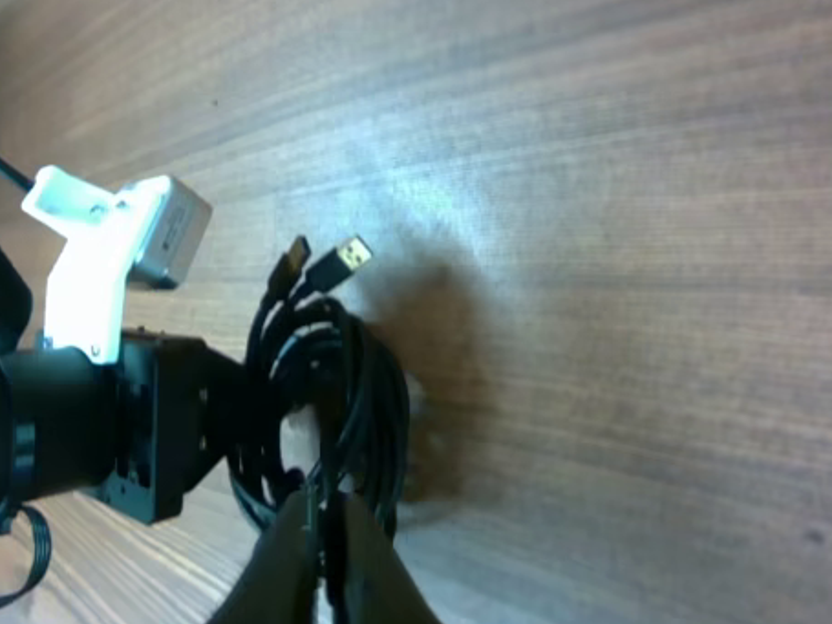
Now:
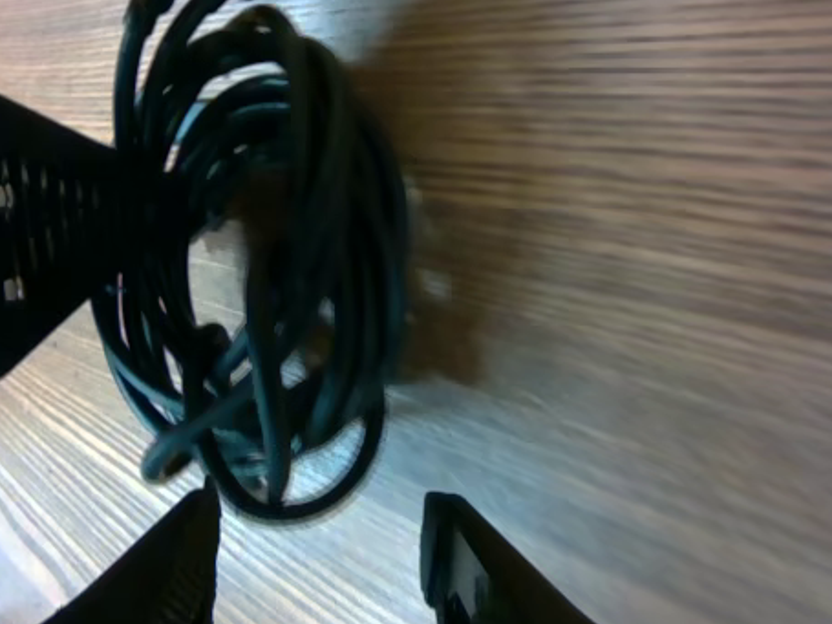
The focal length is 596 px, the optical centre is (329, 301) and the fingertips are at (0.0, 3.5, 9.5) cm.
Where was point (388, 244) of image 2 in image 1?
[398, 424]
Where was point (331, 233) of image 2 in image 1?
[370, 413]
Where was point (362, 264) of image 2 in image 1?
[387, 428]
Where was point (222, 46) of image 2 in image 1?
[305, 315]
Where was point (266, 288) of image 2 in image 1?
[330, 444]
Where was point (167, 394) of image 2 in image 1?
[265, 505]
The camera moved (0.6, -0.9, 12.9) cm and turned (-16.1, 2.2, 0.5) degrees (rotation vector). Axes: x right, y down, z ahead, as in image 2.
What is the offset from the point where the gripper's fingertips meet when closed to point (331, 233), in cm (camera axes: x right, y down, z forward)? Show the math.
Same point in image 1: (370, 413)
Lens distortion: small, but the point shifts too little to triangulate reliably
Estimated depth: about 12.0 cm
Right of the camera = (x - centre x) * depth / focal length = (331 - 329) * 12.0 / 596 = 0.0 cm
Down from the camera = (y - centre y) * depth / focal length = (233 - 301) * 12.0 / 596 = -1.4 cm
From the fingertips = (right, down, depth) - fingertips = (0.0, -1.4, 12.0) - (0.0, 3.5, 9.5) = (0.0, -4.9, 2.5) cm
Between the fingers? no
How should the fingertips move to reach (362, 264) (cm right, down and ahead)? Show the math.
Same point in image 1: (387, 428)
Lens distortion: small
Without the rotation = (387, 428) rotated by (16.1, -2.2, -0.5) degrees = (363, 258)
Disparity in y = 258 - 264 = -6 px, too small to triangulate
Estimated depth: about 13.1 cm
Right of the camera = (x - centre x) * depth / focal length = (362 - 329) * 13.1 / 596 = 0.7 cm
Down from the camera = (y - centre y) * depth / focal length = (264 - 301) * 13.1 / 596 = -0.8 cm
From the fingertips = (right, down, depth) - fingertips = (0.7, -0.8, 13.1) - (0.0, 3.5, 9.5) = (0.7, -4.3, 3.6) cm
Between the fingers? no
